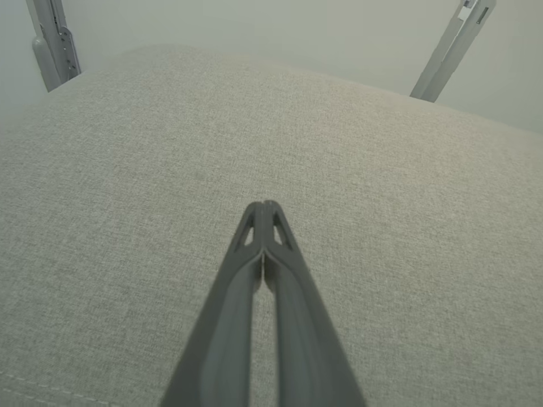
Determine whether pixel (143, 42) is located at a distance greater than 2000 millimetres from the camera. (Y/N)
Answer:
N
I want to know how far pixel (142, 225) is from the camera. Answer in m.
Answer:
0.181
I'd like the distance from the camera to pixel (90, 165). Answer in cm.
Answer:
20.4
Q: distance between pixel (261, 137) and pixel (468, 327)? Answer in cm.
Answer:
21.6
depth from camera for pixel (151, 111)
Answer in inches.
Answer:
10.4
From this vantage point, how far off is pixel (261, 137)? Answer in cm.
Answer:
26.6
